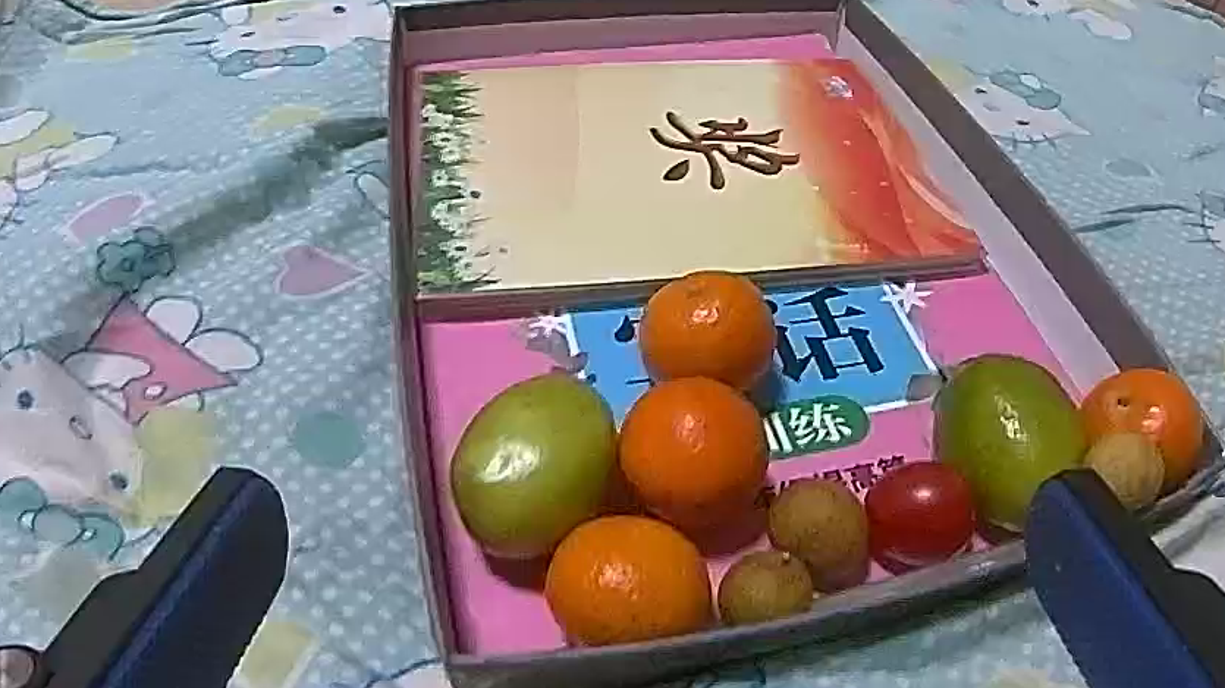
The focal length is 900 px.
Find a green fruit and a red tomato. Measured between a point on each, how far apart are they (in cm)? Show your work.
Green fruit: pixel (537, 451), depth ≈ 21.0 cm
Red tomato: pixel (920, 511), depth ≈ 21.8 cm
Gap across the image ≈ 9.9 cm
Depth gap = 21.8 − 21.0 = 0.8 cm
Total distance = √(gap across the image² + depth gap²) = √(9.9² + 0.8²) = 9.9 cm
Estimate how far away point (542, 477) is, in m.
0.21
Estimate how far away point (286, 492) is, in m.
0.22
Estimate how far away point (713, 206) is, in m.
0.33
